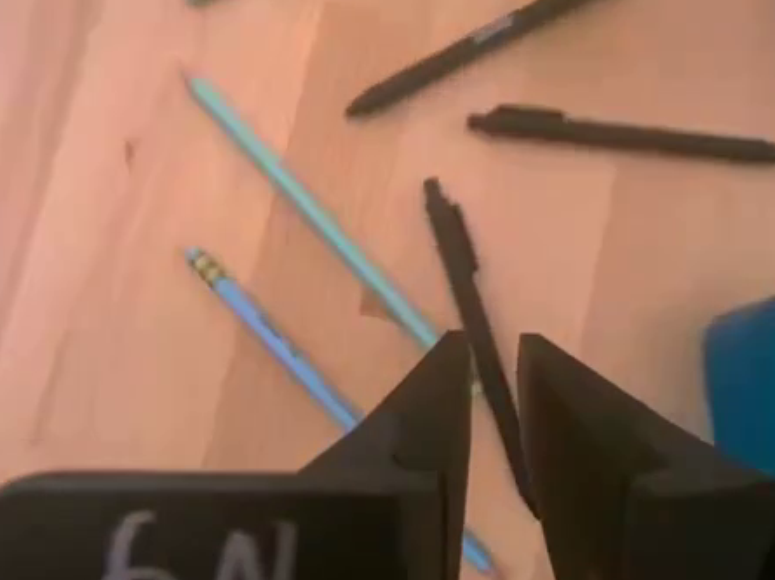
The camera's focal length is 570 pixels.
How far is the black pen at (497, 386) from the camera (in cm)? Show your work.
True span ~ 14.4 cm
Edges: (434, 178), (537, 518)
Span in the image = sqrt((537 - 434)**2 + (518 - 178)**2) = 355 px
Distance = focal length * true span / span in the image = 570 * 14.4 / 355 = 23.1 cm
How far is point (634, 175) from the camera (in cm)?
24.5
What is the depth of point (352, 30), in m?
0.24
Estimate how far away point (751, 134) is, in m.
0.25
